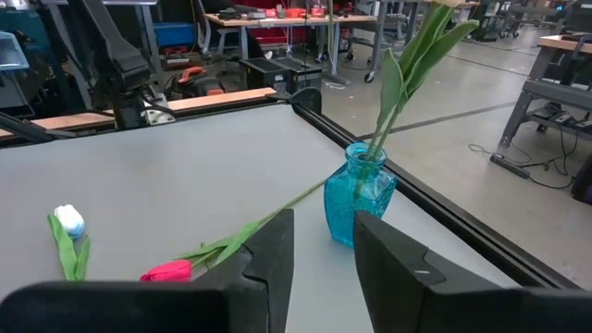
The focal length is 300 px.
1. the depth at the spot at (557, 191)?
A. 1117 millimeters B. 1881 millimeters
B
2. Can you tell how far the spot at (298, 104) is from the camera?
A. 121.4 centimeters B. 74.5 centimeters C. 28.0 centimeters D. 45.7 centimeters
B
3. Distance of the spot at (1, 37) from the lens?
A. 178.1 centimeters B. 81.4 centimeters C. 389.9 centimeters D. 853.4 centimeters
A
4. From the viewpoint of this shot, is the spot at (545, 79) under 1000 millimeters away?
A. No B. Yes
A
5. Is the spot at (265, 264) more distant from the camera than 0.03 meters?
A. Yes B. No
A
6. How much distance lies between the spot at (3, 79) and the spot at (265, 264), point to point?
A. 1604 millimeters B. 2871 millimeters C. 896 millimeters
B
